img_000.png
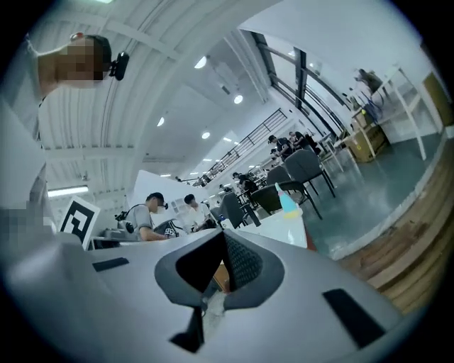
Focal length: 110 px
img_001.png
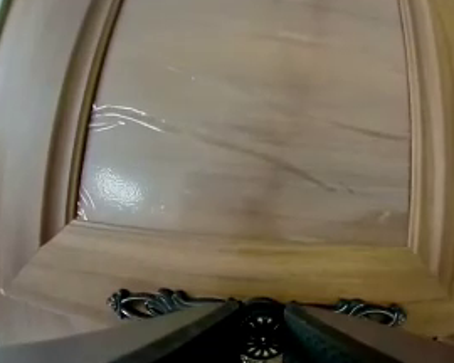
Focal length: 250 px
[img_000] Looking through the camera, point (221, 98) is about 16ft away.
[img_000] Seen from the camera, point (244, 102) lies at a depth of 18ft.
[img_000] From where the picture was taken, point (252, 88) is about 15ft away.
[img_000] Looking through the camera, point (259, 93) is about 15ft away.
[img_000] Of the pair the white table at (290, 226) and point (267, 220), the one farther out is point (267, 220).
